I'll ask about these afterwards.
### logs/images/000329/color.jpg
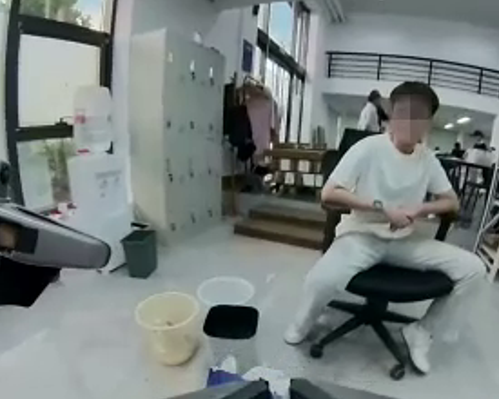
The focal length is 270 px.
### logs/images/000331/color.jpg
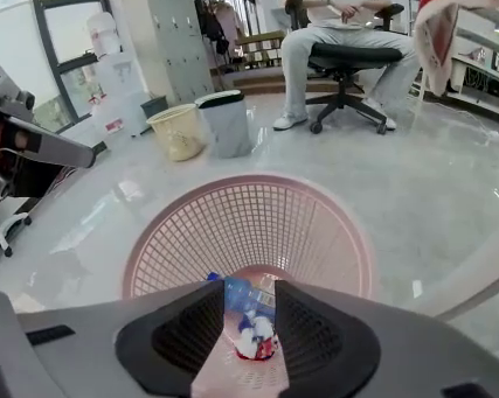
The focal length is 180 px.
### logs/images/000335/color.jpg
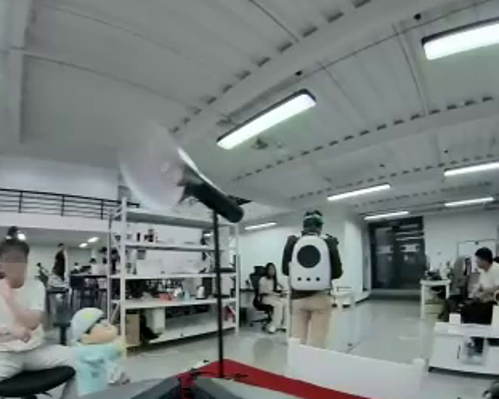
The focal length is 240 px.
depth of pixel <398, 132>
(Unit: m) About 3.24 metres.
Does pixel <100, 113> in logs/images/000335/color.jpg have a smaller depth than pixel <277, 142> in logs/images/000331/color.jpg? No.
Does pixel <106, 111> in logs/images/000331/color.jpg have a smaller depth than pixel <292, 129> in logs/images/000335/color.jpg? Yes.
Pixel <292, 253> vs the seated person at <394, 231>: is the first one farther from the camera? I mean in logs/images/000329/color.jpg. Yes.
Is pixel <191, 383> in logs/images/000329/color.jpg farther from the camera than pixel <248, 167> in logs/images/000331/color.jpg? Yes.
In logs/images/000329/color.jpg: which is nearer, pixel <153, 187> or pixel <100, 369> Pixel <100, 369>.
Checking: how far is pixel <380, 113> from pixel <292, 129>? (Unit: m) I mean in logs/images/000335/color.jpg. About 1.13 metres.
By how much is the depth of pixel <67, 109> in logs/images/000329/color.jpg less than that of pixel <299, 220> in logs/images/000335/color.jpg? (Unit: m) 3.25 metres.
